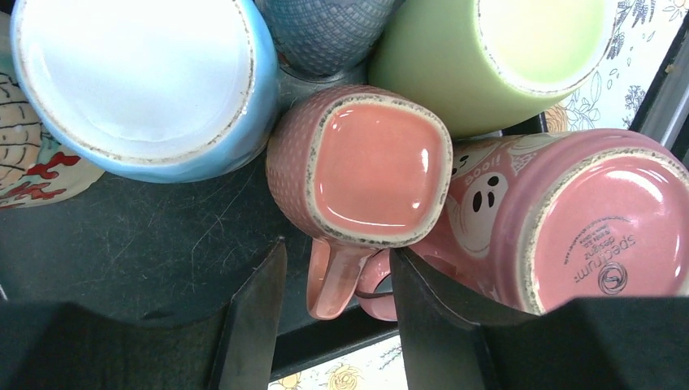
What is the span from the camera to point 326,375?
233mm

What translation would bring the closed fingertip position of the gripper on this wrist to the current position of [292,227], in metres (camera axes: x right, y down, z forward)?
(-0.031, -0.001, 0.067)

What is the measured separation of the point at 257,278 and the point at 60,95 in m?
0.085

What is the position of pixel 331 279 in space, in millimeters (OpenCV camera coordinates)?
(-6, 33, 144)

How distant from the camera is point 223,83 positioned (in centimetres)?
11.6

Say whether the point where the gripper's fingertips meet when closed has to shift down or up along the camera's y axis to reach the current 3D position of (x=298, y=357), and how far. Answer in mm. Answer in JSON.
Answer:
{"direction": "down", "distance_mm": 75}

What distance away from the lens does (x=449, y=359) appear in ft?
0.214

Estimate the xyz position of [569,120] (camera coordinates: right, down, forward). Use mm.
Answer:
(157, -55, 242)

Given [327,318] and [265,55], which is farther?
[327,318]

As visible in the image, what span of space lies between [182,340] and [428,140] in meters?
0.092

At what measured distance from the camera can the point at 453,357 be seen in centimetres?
6.3

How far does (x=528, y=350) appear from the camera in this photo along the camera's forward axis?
0.145 feet

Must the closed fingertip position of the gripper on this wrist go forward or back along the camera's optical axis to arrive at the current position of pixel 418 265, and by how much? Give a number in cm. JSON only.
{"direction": "back", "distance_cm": 4.1}

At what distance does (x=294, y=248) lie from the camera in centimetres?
21.7

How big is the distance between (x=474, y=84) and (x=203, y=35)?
95 mm

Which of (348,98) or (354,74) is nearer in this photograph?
(348,98)

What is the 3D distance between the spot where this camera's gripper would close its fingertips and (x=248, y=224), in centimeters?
8.4

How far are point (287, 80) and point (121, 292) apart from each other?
0.157 metres

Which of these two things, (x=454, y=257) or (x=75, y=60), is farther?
(x=454, y=257)

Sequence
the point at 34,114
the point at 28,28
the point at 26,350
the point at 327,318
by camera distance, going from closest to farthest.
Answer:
the point at 26,350
the point at 28,28
the point at 34,114
the point at 327,318

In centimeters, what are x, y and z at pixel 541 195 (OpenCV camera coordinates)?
(6.3, -0.1, 11.2)

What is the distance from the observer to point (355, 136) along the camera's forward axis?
0.362ft

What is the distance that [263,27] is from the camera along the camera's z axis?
12.2 cm

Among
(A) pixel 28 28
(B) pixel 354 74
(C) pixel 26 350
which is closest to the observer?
(C) pixel 26 350

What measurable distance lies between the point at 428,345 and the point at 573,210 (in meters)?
0.073

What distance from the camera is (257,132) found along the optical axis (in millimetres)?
136

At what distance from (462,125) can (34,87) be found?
157 mm
